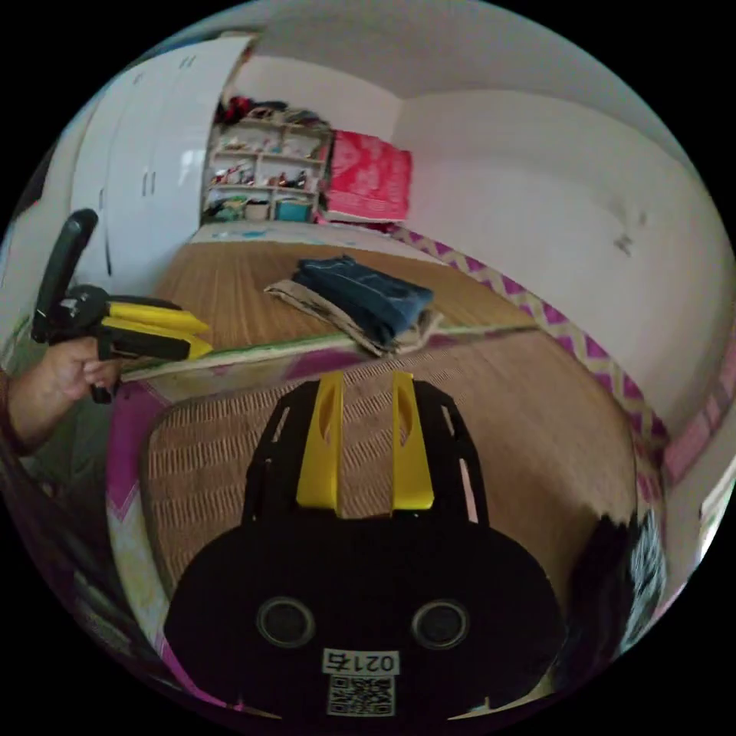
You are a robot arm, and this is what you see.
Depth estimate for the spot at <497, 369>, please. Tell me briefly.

From where the picture was taken, the spot at <497, 369> is about 24.9 inches away.

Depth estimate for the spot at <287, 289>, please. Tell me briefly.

From where the picture was taken, the spot at <287, 289> is about 22.5 inches away.

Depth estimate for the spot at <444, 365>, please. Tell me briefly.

From where the picture was taken, the spot at <444, 365> is about 22.1 inches away.

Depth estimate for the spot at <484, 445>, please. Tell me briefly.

From where the picture was taken, the spot at <484, 445> is about 15.7 inches away.

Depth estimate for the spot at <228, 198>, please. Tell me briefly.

From where the picture was taken, the spot at <228, 198> is about 61.4 inches away.

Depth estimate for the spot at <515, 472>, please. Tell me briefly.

From where the picture was taken, the spot at <515, 472> is about 14.3 inches away.

